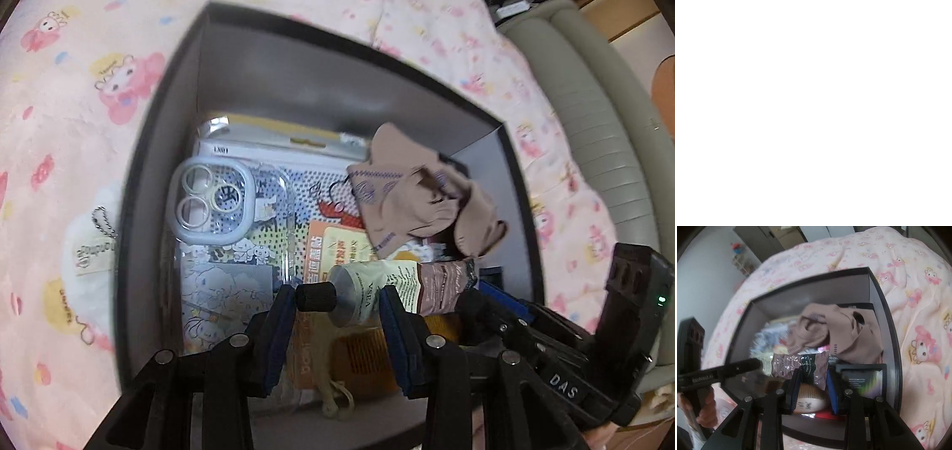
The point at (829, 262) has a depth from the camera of 354 millimeters.
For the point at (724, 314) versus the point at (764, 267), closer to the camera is the point at (724, 314).
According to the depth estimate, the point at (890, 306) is 181 millimeters from the camera.
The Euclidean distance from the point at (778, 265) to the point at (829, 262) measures 538 millimeters.
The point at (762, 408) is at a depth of 62 millimeters.
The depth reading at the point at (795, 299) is 224 millimeters.
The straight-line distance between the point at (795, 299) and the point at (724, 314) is 932 millimeters.
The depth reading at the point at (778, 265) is 647 millimeters.
